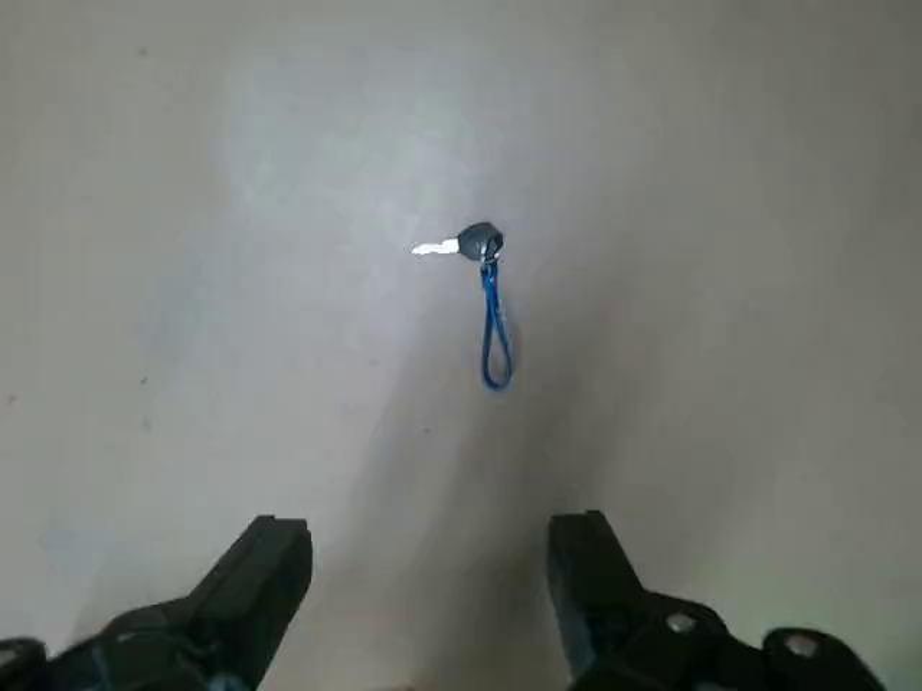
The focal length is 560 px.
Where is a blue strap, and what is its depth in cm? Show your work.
Location: (487, 269)
Edges: (495, 261), (497, 390)
Span in pixels = √((497 − 495)² + (390 − 261)²) = 129 px
Actual span ≈ 10.1 cm
Distance = focal length × actual span / span in pixels = 560 × 10.1 / 129 = 43.8 cm
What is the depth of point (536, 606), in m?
0.476
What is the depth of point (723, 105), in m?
0.409
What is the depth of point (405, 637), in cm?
47.6
